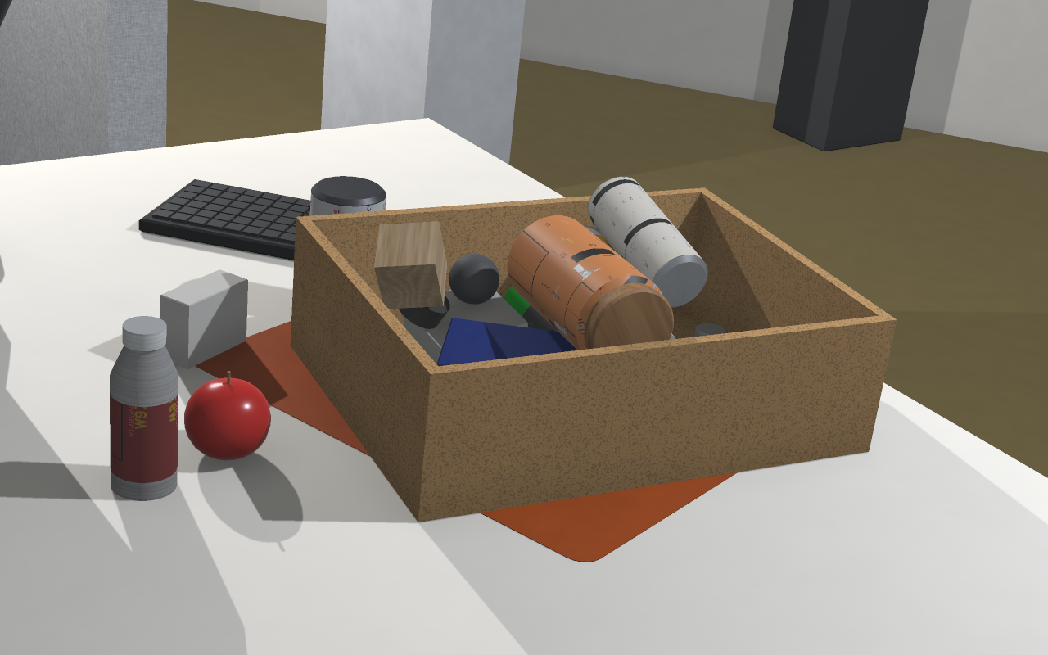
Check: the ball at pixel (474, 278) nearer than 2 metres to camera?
yes
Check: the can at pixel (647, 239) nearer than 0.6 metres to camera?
no
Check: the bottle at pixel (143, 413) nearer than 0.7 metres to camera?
no
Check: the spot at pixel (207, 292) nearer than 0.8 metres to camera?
no
